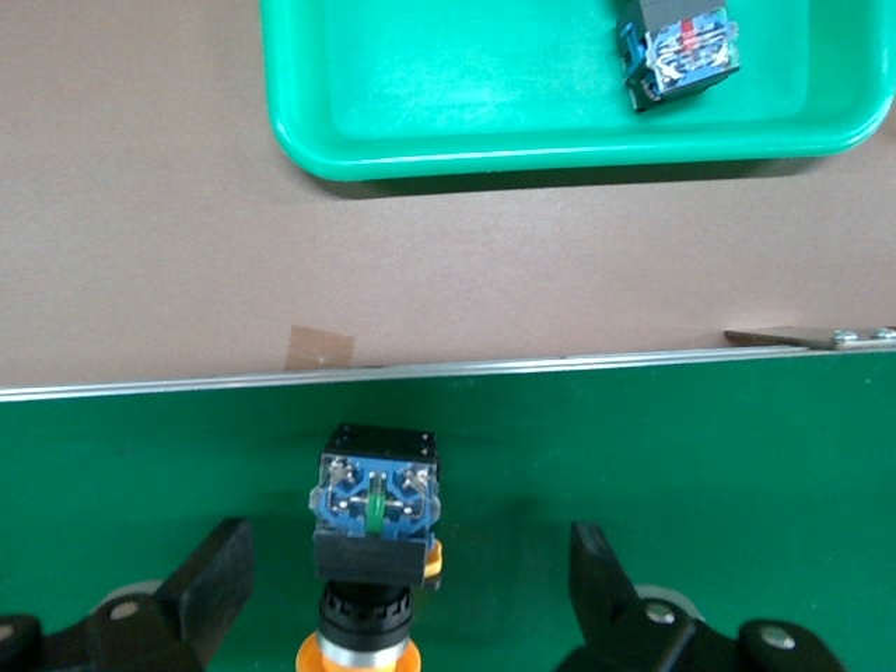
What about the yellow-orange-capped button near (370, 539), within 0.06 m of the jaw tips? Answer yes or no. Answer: Yes
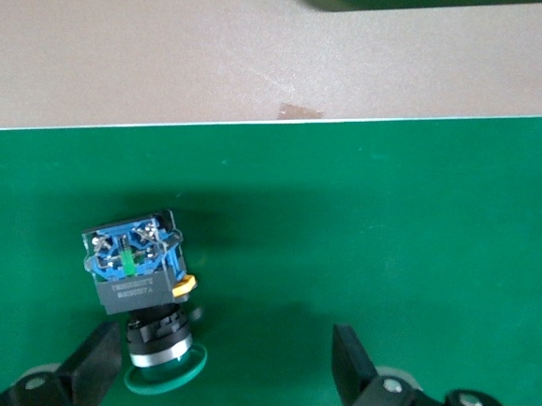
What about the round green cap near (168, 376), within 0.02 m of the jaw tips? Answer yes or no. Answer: No
